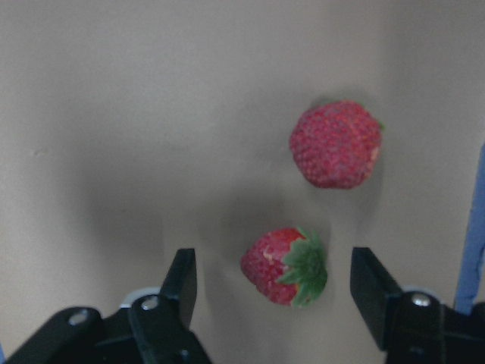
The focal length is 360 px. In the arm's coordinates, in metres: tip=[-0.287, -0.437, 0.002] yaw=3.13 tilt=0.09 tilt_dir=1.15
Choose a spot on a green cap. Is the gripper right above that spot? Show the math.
Green cap: at (307, 263)
Going straight down, the gripper lands at: (274, 266)
Gap right in the image ≈ 0.013 m
Gap up in the image ≈ 0.014 m
Image right, in the arm's axes = (cos(yaw), sin(yaw)) = (cos(3.13), sin(3.13)) = (-1.000, 0.012)
Image up, in the arm's axes = (-sin(yaw), cos(yaw)) = (-0.012, -1.000)
Move = gap right * image right + gap up * image up = 0.013 * (-1.000, 0.012) + 0.014 * (-0.012, -1.000) = (-0.013, -0.014) m
Goal = tip + move = (-0.287, -0.437) + (-0.013, -0.014) = (-0.300, -0.451) m
Length of the move = sqrt((-0.013)^2 + (-0.014)^2) = 0.019 m
Lined up (within 0.02 m)? 0.019 < 0.02, so yes
